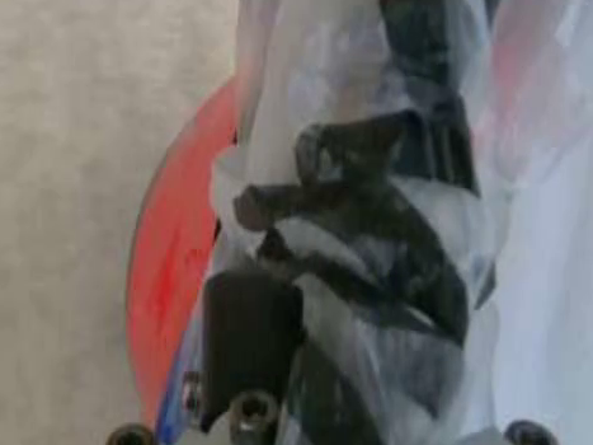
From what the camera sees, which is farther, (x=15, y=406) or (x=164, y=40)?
(x=164, y=40)

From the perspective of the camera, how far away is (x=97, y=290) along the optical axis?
1.282 ft

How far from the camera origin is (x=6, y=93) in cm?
37.9

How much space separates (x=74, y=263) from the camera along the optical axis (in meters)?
0.386

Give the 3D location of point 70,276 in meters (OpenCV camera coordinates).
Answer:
(-0.145, 0.026, 0.383)

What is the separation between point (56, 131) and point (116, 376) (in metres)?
0.126

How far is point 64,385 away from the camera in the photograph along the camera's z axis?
37.0 centimetres

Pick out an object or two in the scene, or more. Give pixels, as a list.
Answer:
- crumpled bag (366,221)
- red wall (175,246)

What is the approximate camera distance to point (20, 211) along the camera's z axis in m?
0.372

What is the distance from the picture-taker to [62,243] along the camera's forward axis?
384mm

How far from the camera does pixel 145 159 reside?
0.423 m

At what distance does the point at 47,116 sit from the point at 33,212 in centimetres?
4.9

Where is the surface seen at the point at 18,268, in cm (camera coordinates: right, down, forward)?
(-17.2, 2.1, 36.6)

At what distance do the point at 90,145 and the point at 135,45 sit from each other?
0.066 meters

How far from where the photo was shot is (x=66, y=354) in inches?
14.74
